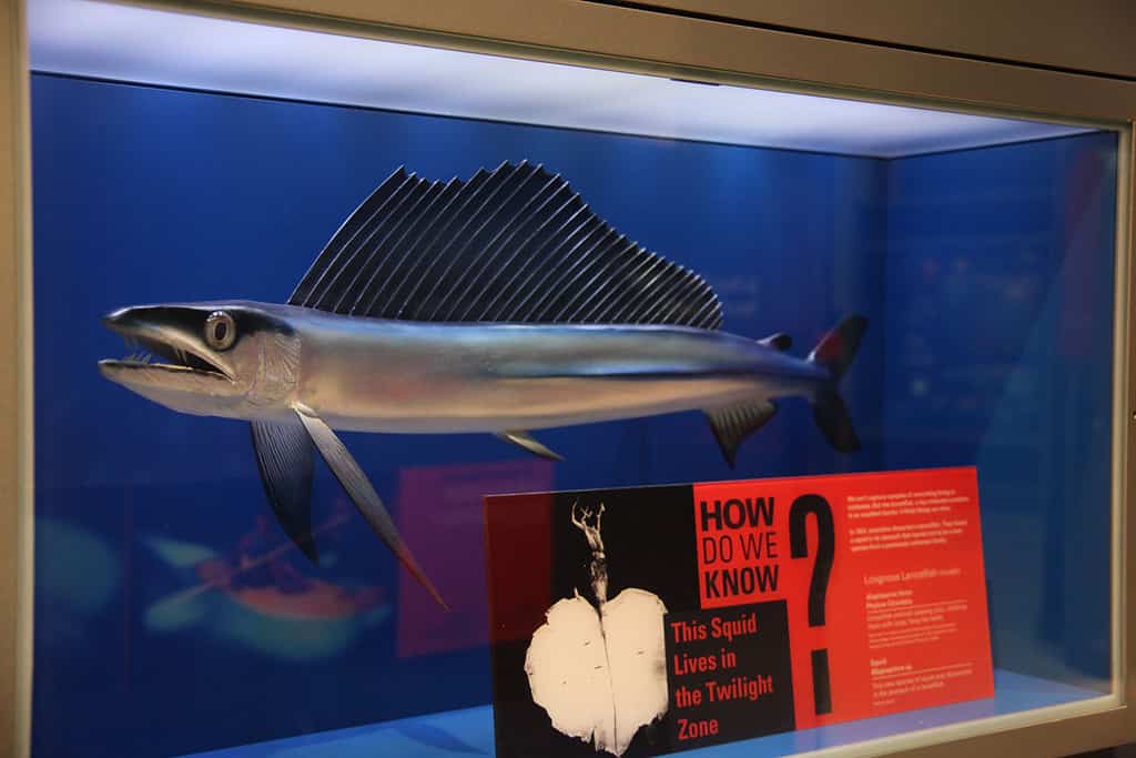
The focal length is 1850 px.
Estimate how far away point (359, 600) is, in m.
2.866
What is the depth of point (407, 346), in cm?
283.8
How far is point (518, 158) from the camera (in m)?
2.992
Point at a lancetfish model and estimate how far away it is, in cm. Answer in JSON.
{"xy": [468, 339], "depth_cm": 289.6}
